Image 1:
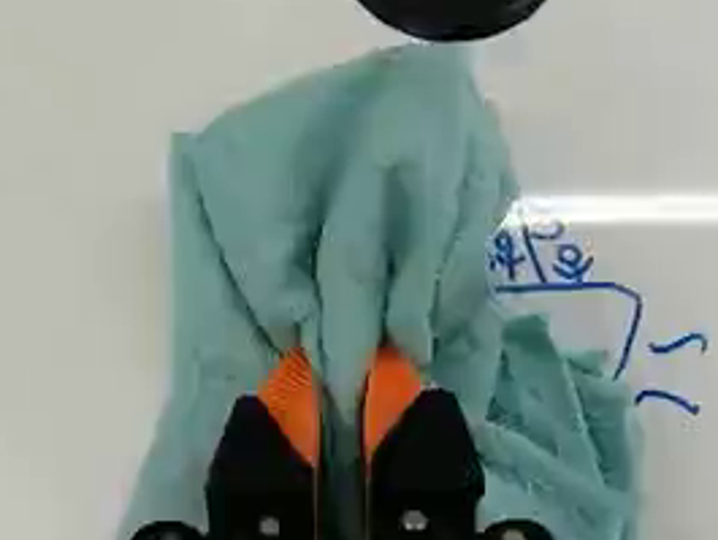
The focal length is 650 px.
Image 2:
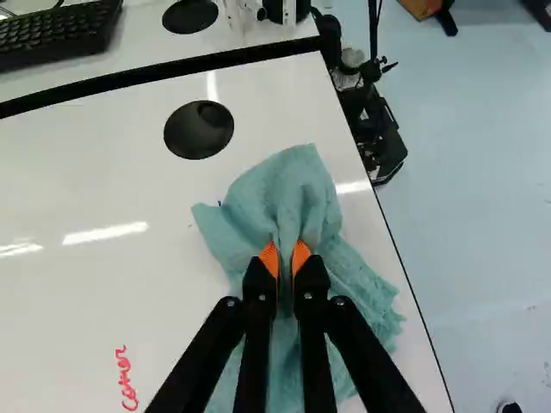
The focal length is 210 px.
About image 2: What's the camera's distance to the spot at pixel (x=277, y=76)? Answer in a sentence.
The spot at pixel (x=277, y=76) sits about 0.29 m away.
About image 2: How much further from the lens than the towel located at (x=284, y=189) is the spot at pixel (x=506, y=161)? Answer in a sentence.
The spot at pixel (x=506, y=161) is 0.93 m farther back.
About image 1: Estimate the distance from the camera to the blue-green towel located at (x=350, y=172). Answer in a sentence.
The depth is 0.16 m.
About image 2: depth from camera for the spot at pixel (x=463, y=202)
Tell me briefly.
About 1.03 m from the camera.
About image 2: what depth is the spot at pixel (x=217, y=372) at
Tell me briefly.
Close to 0.10 m.
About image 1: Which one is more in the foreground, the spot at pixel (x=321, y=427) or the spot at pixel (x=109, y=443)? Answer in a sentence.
The nearer one is the spot at pixel (x=321, y=427).
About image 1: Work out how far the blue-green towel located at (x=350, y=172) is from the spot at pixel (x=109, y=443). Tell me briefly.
About 0.13 m, straight-line.
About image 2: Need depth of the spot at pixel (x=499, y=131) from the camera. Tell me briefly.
Depth: 1.15 m.
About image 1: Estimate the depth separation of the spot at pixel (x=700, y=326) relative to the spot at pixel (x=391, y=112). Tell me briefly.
Just about 0.07 m.
